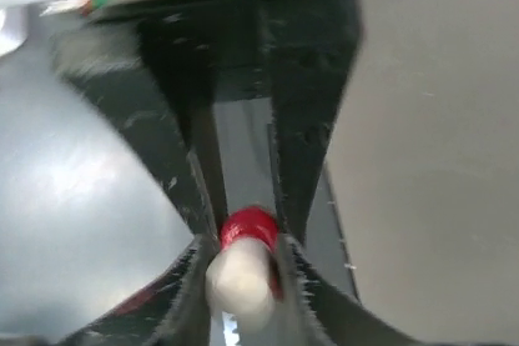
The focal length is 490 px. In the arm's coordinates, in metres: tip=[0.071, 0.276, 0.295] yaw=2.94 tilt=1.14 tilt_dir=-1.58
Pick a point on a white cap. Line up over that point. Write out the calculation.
White cap: pixel (238, 274)
Where the gripper would land: (382, 272)
Offset right in the image ~ 0.006 m, after correcting for the viewing angle (in raw pixels, the point is left of the landing spot)
Offset up in the image ~ -0.009 m
Image right, in the arm's axes = (cos(yaw), sin(yaw)) = (cos(2.94), sin(2.94)) = (-0.980, 0.200)
Image up, in the arm's axes = (-sin(yaw), cos(yaw)) = (-0.200, -0.980)
Move = offset right * image right + offset up * image up = 0.006 * (-0.980, 0.200) + (-0.009) * (-0.200, -0.980) = (-0.004, 0.010) m
New position = tip + move = (0.071, 0.276) + (-0.004, 0.010) = (0.067, 0.286) m
Distance to move = sqrt((-0.004)**2 + 0.010**2) = 0.011 m
Already lined up (within 0.02 m)? 0.011 < 0.02, so yes
